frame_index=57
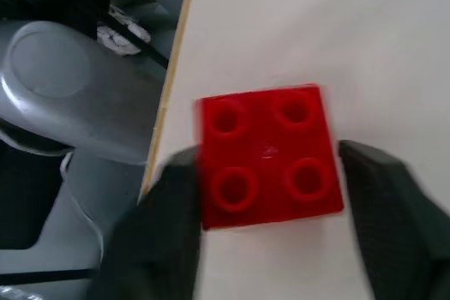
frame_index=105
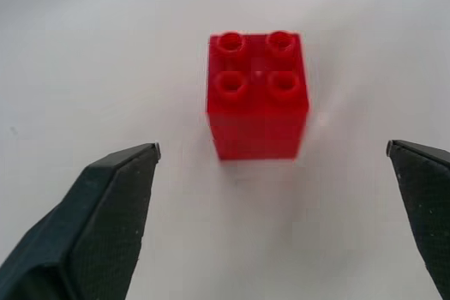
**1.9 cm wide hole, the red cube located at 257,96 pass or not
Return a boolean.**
false

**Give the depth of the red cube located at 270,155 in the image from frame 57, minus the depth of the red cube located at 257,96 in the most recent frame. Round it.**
-2 cm

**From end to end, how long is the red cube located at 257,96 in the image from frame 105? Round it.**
5 cm

